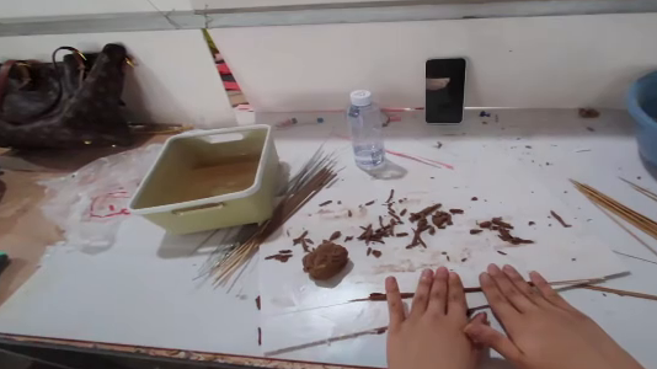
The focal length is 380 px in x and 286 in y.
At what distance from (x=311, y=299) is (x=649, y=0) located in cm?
75.7

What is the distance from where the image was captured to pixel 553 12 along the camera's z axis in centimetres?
57.4

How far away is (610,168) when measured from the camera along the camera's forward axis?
1.948 feet

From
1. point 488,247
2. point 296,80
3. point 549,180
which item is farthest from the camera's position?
point 296,80

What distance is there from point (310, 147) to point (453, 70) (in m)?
0.35

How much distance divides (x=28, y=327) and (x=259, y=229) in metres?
0.34

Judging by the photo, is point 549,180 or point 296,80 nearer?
point 549,180

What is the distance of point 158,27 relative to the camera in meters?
0.77

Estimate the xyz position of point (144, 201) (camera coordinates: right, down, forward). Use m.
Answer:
(-0.307, 0.040, 0.696)

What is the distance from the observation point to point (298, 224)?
604 millimetres

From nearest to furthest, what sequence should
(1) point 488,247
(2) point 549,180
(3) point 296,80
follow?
(1) point 488,247, (2) point 549,180, (3) point 296,80

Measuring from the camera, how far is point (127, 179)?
2.269 ft

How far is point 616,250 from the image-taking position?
1.477ft

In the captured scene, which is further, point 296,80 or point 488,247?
point 296,80

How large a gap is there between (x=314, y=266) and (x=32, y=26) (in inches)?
33.63

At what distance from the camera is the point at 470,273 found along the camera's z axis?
46.1 centimetres

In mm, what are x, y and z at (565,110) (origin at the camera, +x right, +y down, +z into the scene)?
(509, -211, 763)

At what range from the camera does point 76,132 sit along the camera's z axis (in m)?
0.85

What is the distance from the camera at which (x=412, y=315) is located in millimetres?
397

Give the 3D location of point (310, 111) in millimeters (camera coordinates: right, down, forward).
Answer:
(-39, -230, 930)

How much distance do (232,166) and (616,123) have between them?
0.78 meters

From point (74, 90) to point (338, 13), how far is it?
24.22 inches
